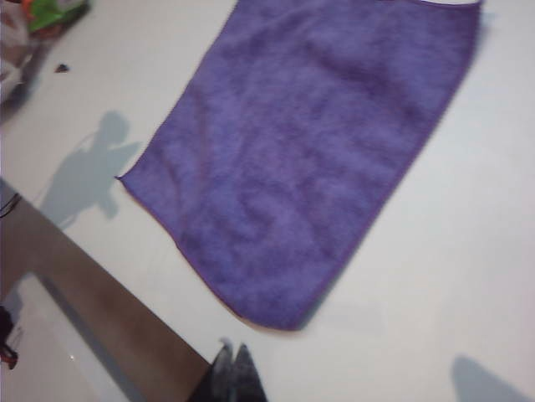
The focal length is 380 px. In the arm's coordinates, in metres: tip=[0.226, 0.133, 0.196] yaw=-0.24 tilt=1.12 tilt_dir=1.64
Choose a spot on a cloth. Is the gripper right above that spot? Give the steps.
Cloth: at (309, 108)
Going straight down, the gripper lands at: (412, 382)
Offset right in the image ≈ -0.057 m
Offset up in the image ≈ 0.224 m
Image right, in the arm's axes = (cos(yaw), sin(yaw)) = (cos(-0.24), sin(-0.24)) = (0.971, -0.238)
Image up, in the arm's axes = (-sin(yaw), cos(yaw)) = (0.238, 0.971)
Move = offset right · image right + offset up · image up = -0.057 · (0.971, -0.238) + 0.224 · (0.238, 0.971) = (-0.002, 0.231) m
Target = tip + move = (0.226, 0.133) + (-0.002, 0.231) = (0.224, 0.364) m
Length of the move = √((-0.002)² + 0.231²) = 0.231 m
Lined up (within 0.02 m)? 0.231 ≥ 0.02, so no
